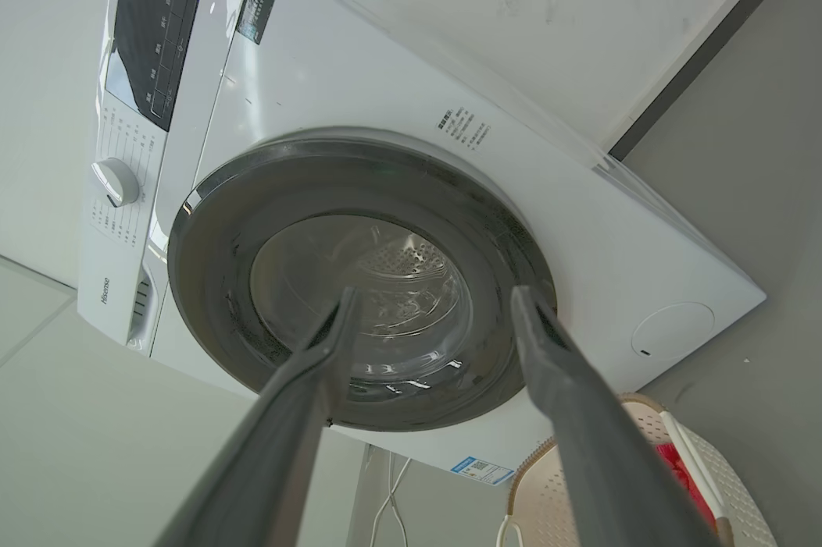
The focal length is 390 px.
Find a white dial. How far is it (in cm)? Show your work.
Location: (117, 182)
Endpoints: (108, 159), (126, 204)
Span in the image = √((126 − 108)² + (204 − 159)²) = 48 px
Actual span ≈ 5.5 cm
Distance = focal length × actual span / span in the image = 390 × 5.5 / 48 = 44.7 cm
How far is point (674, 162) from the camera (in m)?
0.807
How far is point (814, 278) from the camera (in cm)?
48.8
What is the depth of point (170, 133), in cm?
42.3
